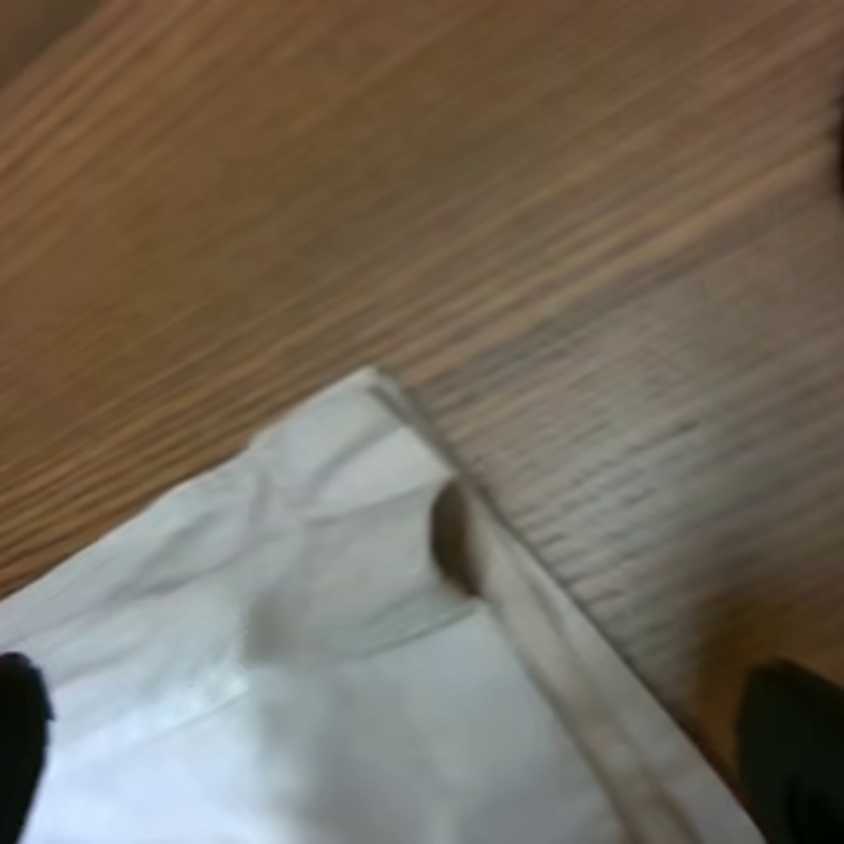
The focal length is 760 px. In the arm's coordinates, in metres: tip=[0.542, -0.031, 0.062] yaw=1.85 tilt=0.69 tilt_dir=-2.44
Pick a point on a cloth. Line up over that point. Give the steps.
Cloth: at (317, 690)
Where the gripper would land: (499, 645)
Offset right in the picture ~ -0.042 m
Offset up in the picture ~ -0.012 m
Picture right, in the arm's axes = (cos(yaw), sin(yaw)) = (cos(1.85), sin(1.85)) = (-0.276, 0.961)
Picture up, in the arm's axes = (-sin(yaw), cos(yaw)) = (-0.961, -0.276)
Move = offset right * picture right + offset up * picture up = -0.042 * (-0.276, 0.961) + (-0.012) * (-0.961, -0.276) = (0.023, -0.037) m
Goal = tip + move = (0.542, -0.031) + (0.023, -0.037) = (0.565, -0.068) m
Distance to move = sqrt(0.023**2 + (-0.037)**2) = 0.044 m
Lined up to begin with (within 0.02 m)? 0.044 >= 0.02, so no
